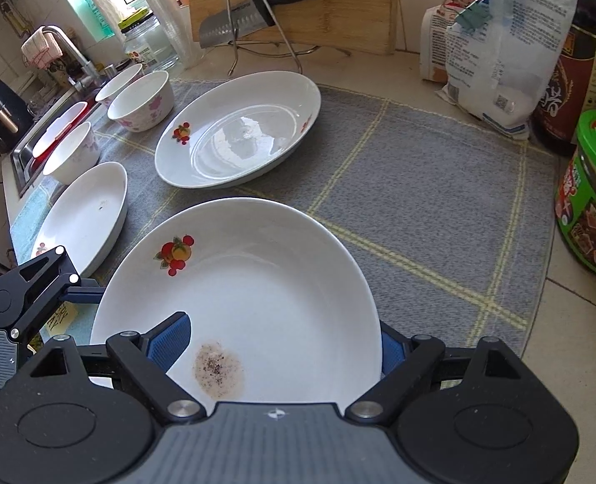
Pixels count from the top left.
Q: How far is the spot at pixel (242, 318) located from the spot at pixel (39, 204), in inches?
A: ~20.5 in
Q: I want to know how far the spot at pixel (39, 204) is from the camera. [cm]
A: ~41.5 cm
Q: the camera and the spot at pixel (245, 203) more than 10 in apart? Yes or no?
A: no
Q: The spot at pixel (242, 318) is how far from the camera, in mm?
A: ~156 mm
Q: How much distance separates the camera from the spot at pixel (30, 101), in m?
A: ~0.806 m
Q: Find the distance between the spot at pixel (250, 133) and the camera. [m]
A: ~0.303 m
